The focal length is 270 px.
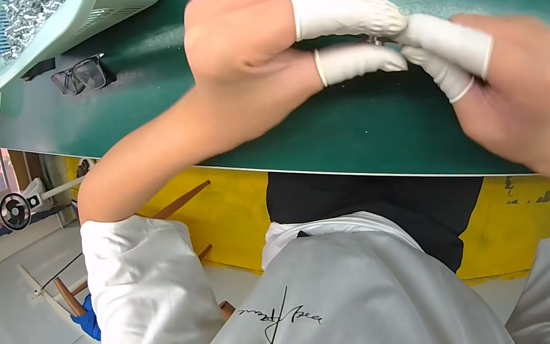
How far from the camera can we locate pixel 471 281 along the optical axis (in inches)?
42.64

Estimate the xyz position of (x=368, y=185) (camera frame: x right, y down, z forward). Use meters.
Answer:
(0.161, 0.026, 0.446)

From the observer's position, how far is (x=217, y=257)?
1.462 metres

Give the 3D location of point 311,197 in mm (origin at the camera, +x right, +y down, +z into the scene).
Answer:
(65, 46, 471)

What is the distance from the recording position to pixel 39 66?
284 millimetres

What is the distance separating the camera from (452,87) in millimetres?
114

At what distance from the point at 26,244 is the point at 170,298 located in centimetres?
231.6

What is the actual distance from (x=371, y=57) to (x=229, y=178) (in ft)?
3.847

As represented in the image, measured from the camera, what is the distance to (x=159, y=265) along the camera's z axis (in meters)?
0.264

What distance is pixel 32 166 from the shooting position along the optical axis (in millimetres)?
1485

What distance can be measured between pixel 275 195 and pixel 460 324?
398 mm

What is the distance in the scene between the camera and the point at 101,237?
0.241 m

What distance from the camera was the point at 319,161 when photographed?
0.212m

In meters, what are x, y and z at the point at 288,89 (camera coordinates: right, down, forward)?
(0.007, -0.040, 0.127)

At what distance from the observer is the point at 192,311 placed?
0.239 metres
